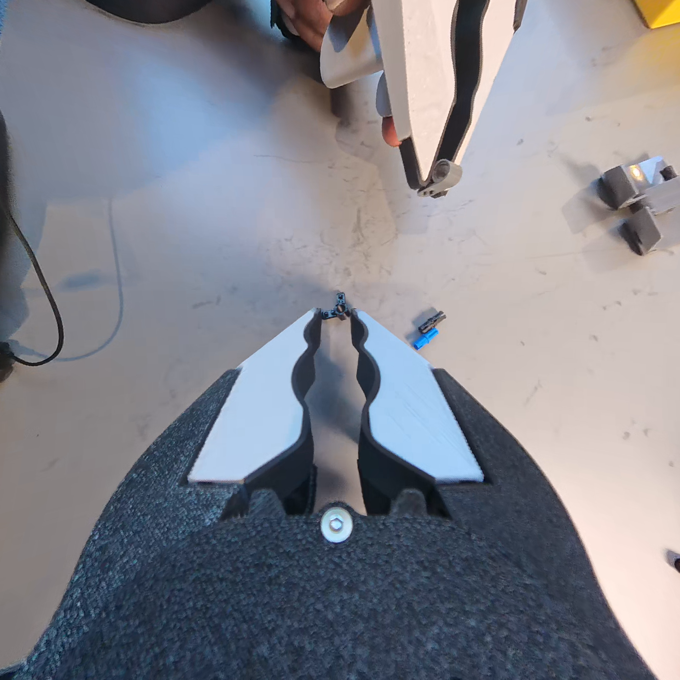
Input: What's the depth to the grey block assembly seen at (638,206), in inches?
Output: 6.6
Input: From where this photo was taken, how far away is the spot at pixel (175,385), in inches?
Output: 5.8
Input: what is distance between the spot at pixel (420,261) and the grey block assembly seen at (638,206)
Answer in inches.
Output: 5.3
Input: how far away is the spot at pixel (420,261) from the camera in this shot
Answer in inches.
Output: 6.5
